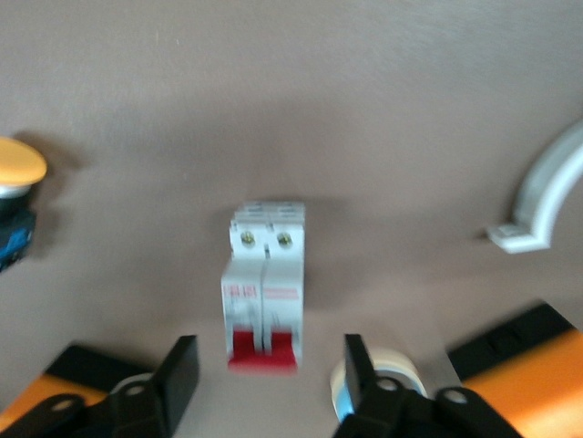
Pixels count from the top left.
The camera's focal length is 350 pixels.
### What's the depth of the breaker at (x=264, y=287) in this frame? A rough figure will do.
It's roughly 156 millimetres from the lens.

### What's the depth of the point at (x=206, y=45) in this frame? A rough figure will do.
It's roughly 181 millimetres from the lens.

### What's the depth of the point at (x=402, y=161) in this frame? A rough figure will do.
It's roughly 197 millimetres from the lens.

